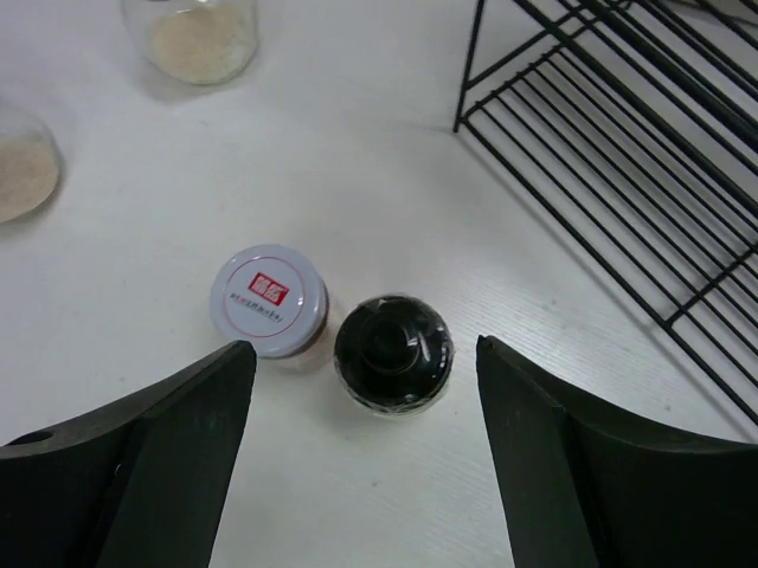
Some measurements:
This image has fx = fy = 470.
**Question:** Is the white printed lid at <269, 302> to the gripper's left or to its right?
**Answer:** left

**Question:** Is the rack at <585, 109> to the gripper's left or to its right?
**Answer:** right

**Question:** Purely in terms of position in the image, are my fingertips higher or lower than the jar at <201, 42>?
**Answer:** lower

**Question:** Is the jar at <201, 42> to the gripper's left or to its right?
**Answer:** left

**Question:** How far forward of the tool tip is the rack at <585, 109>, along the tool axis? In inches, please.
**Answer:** 10.7 in

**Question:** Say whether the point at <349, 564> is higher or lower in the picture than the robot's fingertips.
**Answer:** lower

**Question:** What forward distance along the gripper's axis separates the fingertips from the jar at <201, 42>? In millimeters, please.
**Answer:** 351 mm

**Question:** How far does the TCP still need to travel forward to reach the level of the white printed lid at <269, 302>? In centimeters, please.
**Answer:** 7.3 cm

